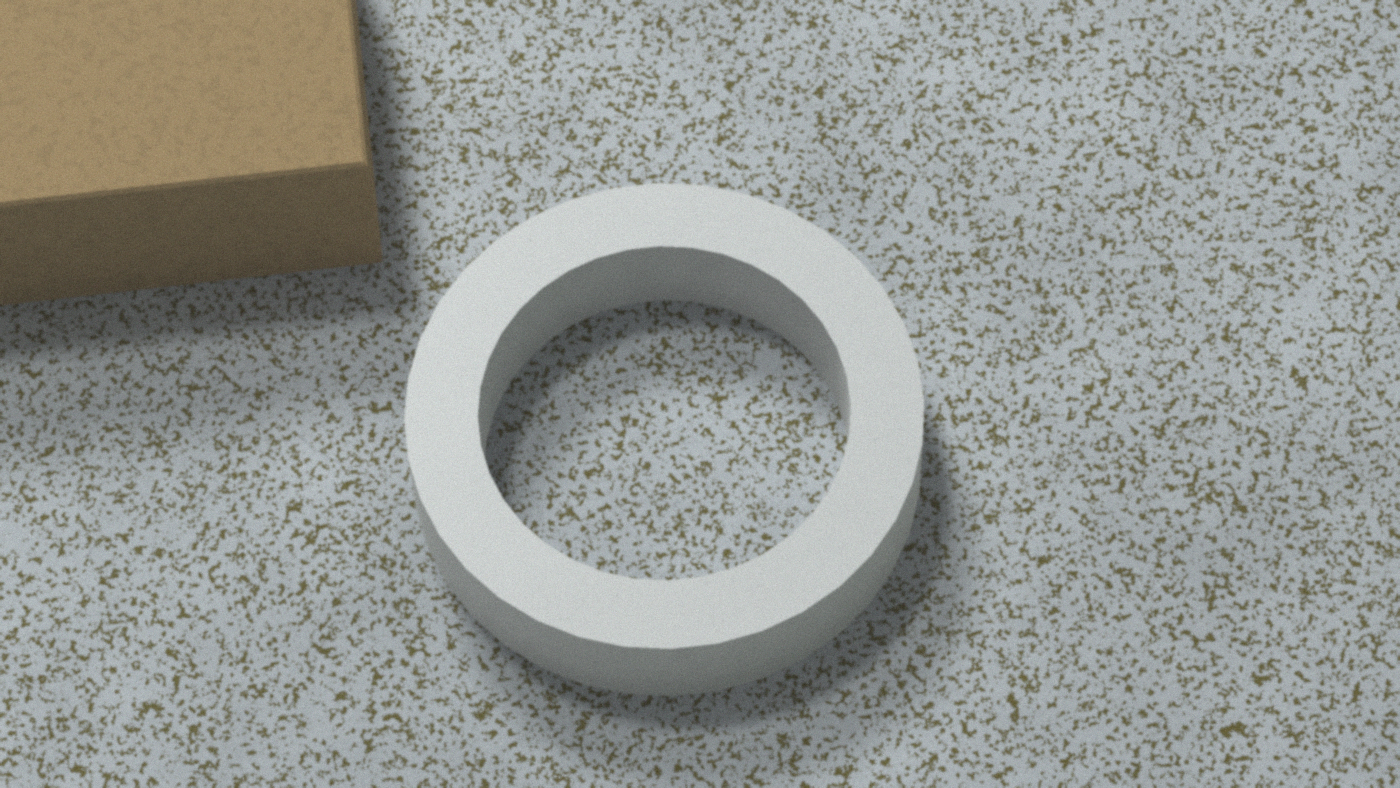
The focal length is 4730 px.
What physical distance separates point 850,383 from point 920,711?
0.068 m

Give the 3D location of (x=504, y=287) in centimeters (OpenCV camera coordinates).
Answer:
(-4.0, -2.2, 97.5)

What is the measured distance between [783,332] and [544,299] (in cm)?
5.2

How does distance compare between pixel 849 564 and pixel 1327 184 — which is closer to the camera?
pixel 849 564

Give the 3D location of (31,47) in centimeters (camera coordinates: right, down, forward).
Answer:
(-13.9, -7.2, 98.0)

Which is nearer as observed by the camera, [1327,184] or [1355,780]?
[1355,780]

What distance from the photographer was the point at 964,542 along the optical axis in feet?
3.195

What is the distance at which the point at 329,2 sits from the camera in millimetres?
984

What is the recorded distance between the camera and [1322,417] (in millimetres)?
985

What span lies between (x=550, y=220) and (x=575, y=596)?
3.38 inches

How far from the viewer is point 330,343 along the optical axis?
3.270ft

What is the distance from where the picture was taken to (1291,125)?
101.7 centimetres

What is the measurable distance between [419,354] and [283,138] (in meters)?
0.052

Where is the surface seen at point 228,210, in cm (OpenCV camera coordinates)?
(-9.7, -3.8, 97.7)

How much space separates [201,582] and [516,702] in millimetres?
71

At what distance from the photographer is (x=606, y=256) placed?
0.978 m

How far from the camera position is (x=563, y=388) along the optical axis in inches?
39.02

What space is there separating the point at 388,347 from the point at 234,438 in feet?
0.125

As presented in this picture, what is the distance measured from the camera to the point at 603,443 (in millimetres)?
985

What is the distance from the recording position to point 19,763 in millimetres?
955
